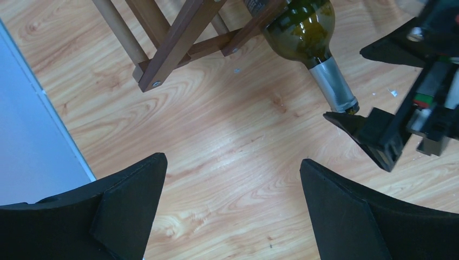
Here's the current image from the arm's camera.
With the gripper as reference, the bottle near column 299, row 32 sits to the right.
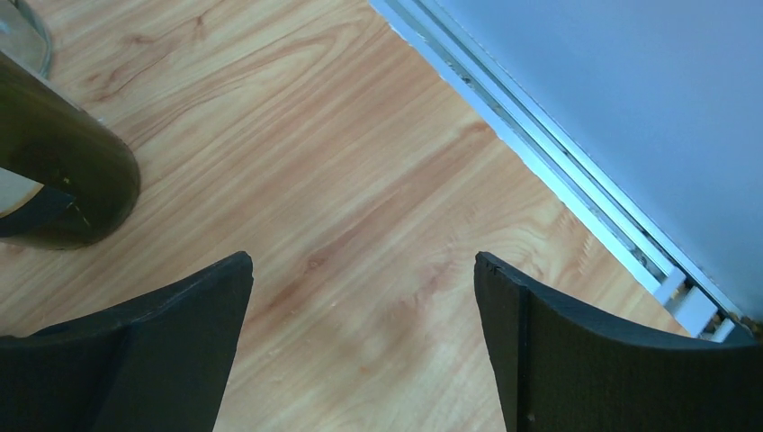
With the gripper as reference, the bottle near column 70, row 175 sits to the left.
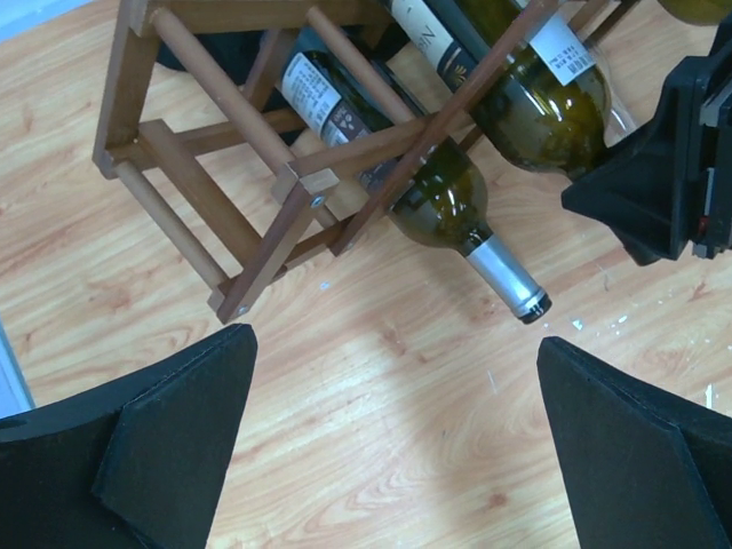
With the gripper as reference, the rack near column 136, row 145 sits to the left.
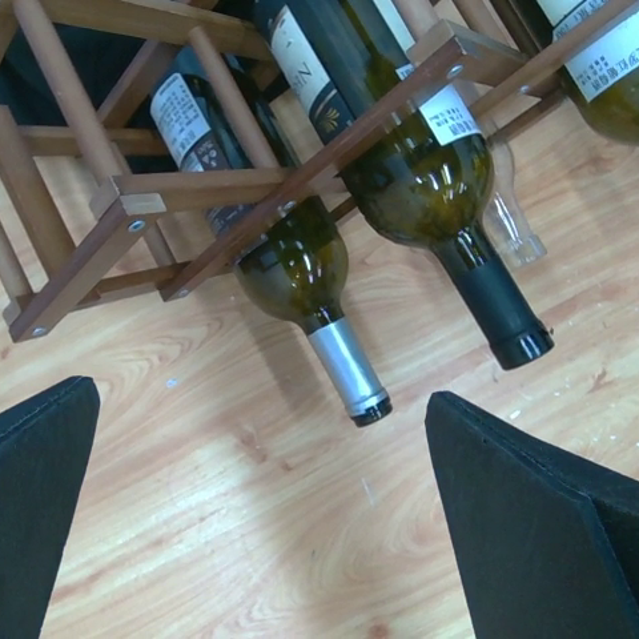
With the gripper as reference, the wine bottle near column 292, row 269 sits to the right.
